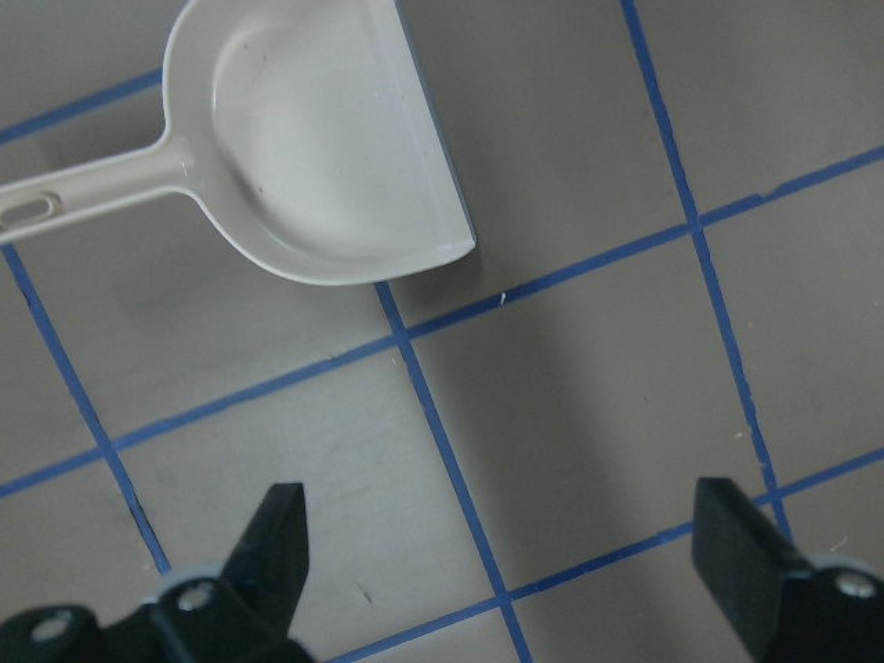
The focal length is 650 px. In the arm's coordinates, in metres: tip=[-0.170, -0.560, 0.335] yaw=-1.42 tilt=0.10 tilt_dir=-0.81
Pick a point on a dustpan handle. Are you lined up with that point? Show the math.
Dustpan handle: pixel (50, 200)
Where the gripper would land: (443, 315)
Error right in the image ≈ -0.238 m
Error up in the image ≈ 0.086 m
Image right, in the arm's axes = (cos(yaw), sin(yaw)) = (cos(-1.42), sin(-1.42)) = (0.150, -0.989)
Image up, in the arm's axes = (-sin(yaw), cos(yaw)) = (0.989, 0.150)
Move = error right · image right + error up · image up = -0.238 · (0.150, -0.989) + 0.086 · (0.989, 0.150) = (0.049, 0.248) m
New position = tip + move = (-0.170, -0.560) + (0.049, 0.248) = (-0.121, -0.312) m
Distance to move = √(0.049² + 0.248²) = 0.253 m
Lined up (within 0.02 m)? 0.253 ≥ 0.02, so no
